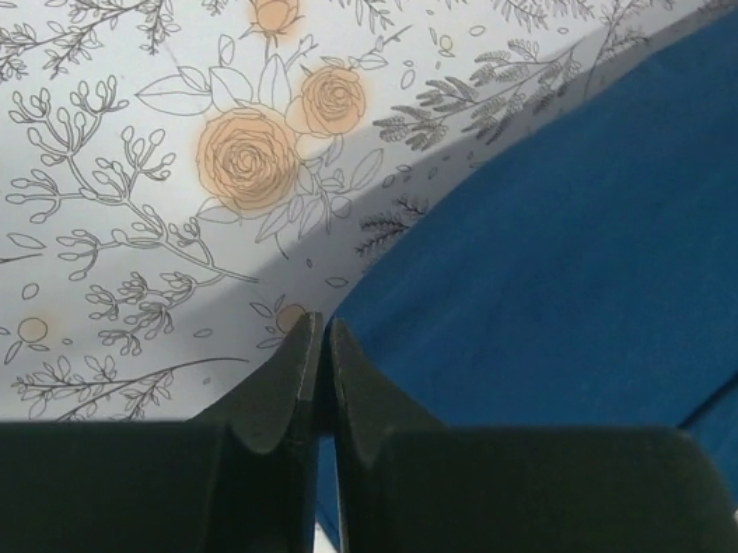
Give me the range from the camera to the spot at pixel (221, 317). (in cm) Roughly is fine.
The depth of the spot at pixel (221, 317) is 21 cm.

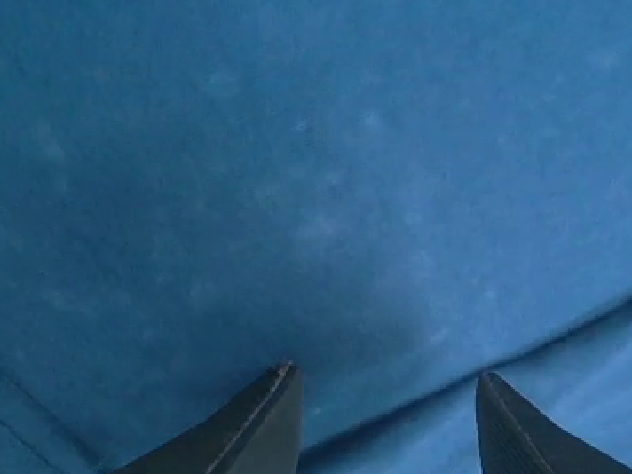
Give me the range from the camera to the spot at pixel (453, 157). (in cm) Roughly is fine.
The depth of the spot at pixel (453, 157) is 13 cm.

